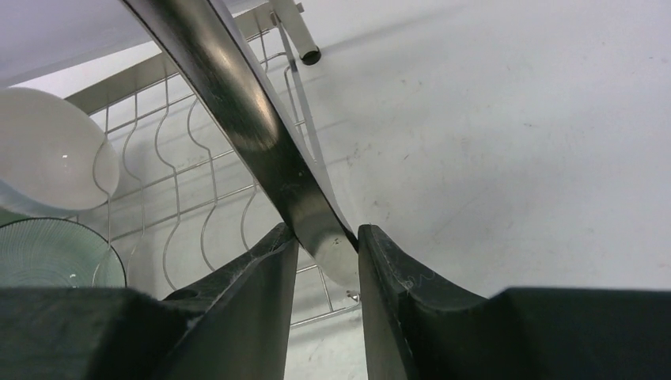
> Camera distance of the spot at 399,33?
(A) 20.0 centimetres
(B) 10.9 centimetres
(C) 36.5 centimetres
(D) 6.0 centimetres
C
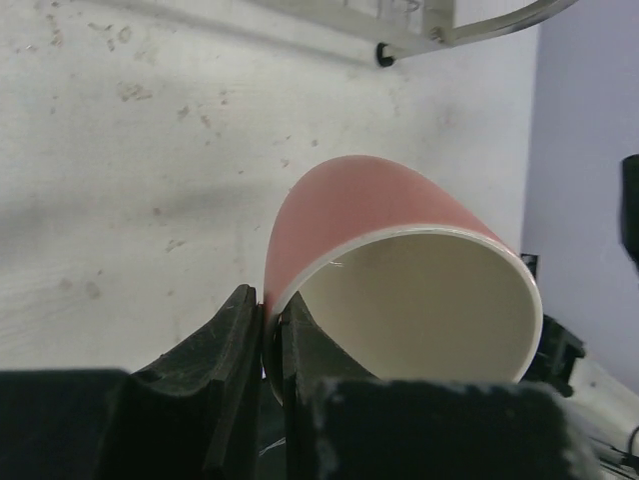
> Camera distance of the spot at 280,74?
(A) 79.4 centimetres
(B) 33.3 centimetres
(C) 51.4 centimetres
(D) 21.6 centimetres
B
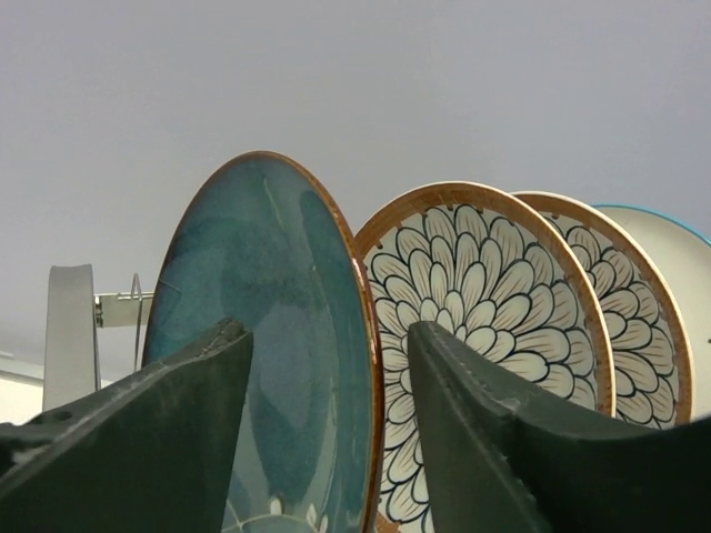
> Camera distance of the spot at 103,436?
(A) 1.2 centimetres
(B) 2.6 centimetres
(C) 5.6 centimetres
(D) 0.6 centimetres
C
